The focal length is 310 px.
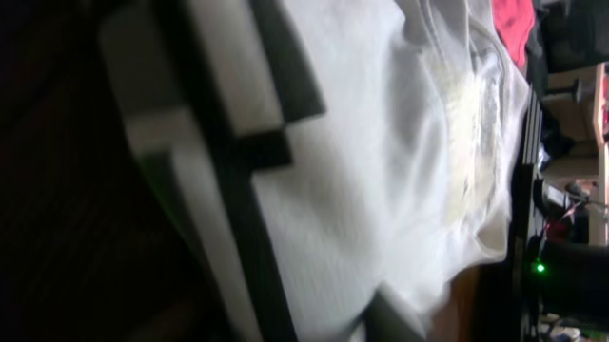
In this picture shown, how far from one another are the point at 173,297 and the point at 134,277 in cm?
1.3

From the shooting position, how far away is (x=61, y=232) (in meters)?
0.07

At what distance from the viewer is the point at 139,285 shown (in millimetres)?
86

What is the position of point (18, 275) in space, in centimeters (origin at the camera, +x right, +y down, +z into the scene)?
(-6.5, 2.3, 6.9)

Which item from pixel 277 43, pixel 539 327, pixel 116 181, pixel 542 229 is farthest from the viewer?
pixel 542 229

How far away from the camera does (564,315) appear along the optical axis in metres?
0.26

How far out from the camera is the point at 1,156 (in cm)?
6.8

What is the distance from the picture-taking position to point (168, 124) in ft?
0.20

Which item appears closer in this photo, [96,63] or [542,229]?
[96,63]

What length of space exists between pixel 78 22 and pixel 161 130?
0.04 meters

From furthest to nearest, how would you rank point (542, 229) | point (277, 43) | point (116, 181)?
point (542, 229) > point (116, 181) > point (277, 43)

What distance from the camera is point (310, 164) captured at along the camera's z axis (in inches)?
2.71

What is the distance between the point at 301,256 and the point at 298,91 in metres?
0.04

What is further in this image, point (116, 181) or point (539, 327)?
point (539, 327)

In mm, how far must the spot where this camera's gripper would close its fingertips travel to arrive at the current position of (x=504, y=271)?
249

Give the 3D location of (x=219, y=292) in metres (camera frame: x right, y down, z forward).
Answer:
(-0.019, 0.027, 0.068)

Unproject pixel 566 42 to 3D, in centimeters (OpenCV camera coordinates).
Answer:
(185.2, -92.2, 217.1)

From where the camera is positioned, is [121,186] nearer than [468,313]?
Yes

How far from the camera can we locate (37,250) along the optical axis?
0.234 feet

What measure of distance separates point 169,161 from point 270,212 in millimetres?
23

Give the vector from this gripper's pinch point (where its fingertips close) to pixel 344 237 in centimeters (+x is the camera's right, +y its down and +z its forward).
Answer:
(1.0, -1.8, -2.1)

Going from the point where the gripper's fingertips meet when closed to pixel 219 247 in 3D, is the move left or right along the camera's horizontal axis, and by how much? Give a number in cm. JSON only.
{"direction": "left", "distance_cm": 1.7}

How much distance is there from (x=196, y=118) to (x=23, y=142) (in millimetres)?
45

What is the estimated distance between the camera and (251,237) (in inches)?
2.57

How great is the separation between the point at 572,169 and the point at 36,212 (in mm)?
3663

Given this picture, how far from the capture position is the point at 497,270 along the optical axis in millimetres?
271

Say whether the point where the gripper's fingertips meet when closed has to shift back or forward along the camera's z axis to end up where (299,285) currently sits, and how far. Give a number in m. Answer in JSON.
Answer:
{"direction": "back", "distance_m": 0.026}
